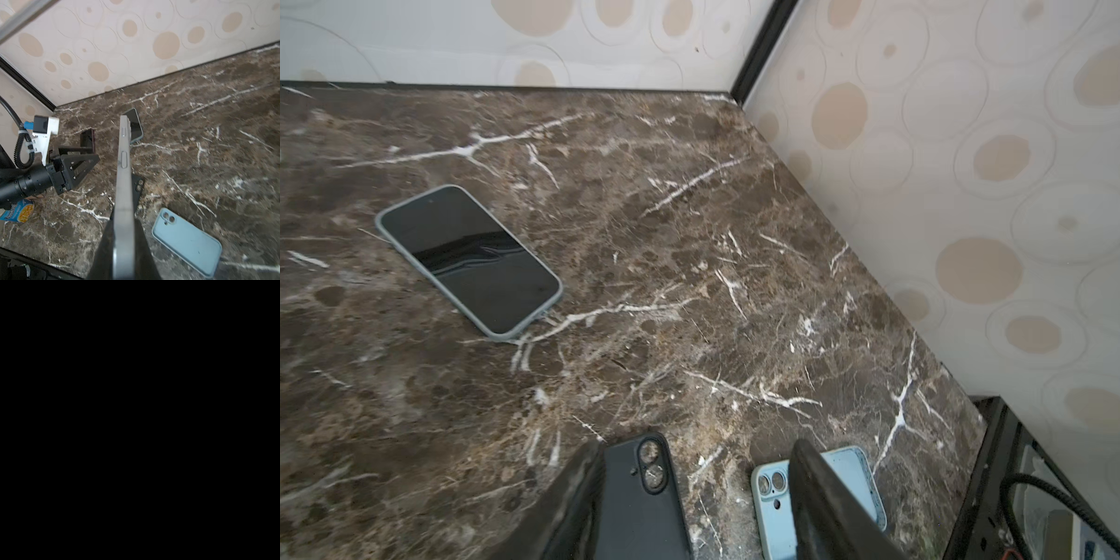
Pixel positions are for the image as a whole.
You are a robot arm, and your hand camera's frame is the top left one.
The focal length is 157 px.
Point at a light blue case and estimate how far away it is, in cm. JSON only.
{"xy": [187, 240], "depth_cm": 37.5}
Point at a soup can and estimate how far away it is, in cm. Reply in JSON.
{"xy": [17, 210], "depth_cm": 59.7}
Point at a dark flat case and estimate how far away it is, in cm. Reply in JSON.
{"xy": [88, 140], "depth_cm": 70.3}
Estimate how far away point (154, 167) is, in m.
0.502
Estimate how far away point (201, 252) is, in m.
0.353
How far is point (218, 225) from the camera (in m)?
0.364
